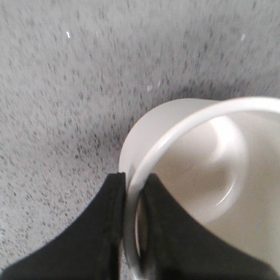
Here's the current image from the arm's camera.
Of the point at 130,262 and the mug at 248,175, the one nearer the lens is the point at 130,262.
Of the point at 64,211 and the point at 193,170, the one nearer the lens is the point at 193,170.
Of the point at 212,20 and the point at 156,263, the one nearer the lens is the point at 156,263.
The point at 142,87 is at a depth of 23 centimeters.
The point at 207,91 has a depth from the camera of 22 centimeters.
